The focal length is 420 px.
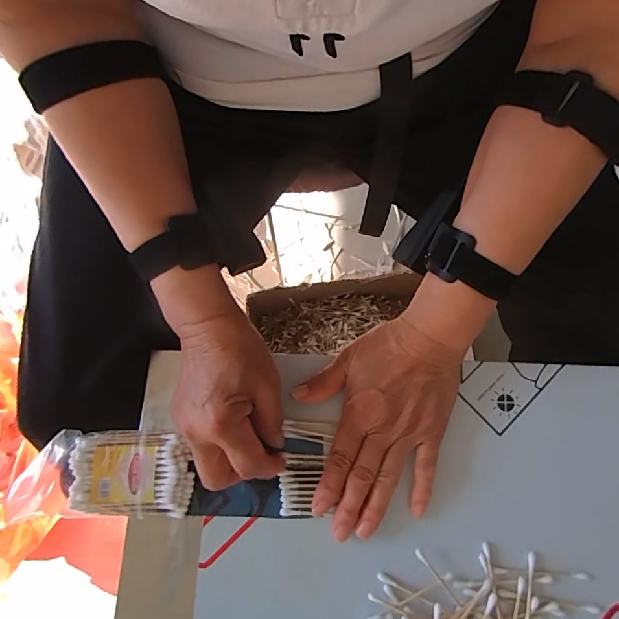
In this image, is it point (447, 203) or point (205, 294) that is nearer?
point (205, 294)

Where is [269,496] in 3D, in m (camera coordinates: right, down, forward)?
(-0.030, 0.144, 0.322)

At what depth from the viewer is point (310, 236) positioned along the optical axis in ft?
2.80

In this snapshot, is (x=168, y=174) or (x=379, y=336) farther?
(x=379, y=336)

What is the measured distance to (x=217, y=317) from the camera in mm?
290

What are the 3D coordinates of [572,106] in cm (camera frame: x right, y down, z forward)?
(14.8, -11.4, 22.9)

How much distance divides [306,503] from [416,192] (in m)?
0.27

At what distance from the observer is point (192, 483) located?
0.32 m

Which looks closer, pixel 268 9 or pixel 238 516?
pixel 268 9

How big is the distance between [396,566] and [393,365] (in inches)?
5.84

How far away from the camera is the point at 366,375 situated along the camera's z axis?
312mm

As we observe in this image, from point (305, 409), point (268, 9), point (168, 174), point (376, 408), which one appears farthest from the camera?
point (305, 409)

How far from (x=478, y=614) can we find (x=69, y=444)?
321mm

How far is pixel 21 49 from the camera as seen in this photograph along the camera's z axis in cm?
23.2

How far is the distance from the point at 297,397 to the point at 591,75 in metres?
0.28

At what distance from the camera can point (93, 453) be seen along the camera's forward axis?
1.026 feet

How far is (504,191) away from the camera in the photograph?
0.26 metres

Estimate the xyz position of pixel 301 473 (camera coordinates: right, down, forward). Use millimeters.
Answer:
(-5, 128, 324)

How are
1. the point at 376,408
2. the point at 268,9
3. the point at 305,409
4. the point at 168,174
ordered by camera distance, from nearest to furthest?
1. the point at 268,9
2. the point at 168,174
3. the point at 376,408
4. the point at 305,409

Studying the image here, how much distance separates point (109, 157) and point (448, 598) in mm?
373

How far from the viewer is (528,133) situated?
0.804 ft

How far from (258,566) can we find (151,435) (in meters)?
0.13

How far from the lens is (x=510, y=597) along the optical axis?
0.967ft
